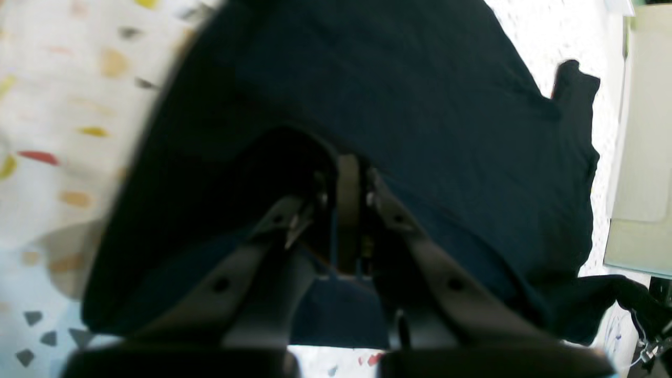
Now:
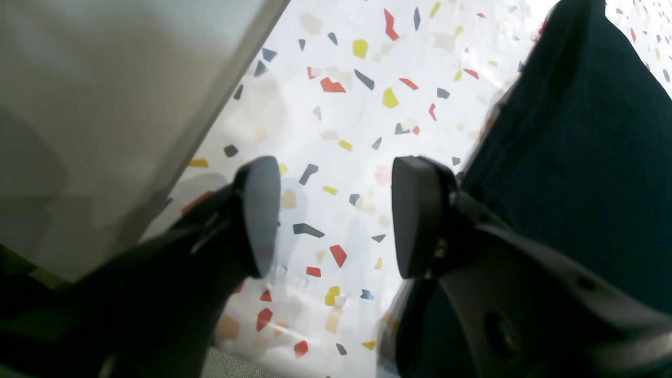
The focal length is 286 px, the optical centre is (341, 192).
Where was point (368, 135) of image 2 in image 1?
out of view
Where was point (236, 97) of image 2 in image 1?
out of view
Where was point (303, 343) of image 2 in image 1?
out of view
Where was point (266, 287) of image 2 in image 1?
out of view
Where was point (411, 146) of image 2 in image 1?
out of view
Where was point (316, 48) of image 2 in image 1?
out of view
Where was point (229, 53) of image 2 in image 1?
out of view
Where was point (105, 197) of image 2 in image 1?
out of view
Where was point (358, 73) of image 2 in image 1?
out of view
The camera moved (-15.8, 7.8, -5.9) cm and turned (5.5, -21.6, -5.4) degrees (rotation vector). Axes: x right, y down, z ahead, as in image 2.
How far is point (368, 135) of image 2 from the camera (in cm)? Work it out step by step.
Same point in image 1: out of view, so can't triangulate
Estimated depth ≈ 18.9 cm
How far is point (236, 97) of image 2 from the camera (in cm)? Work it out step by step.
Same point in image 1: out of view, so can't triangulate
Estimated depth ≈ 15.8 cm
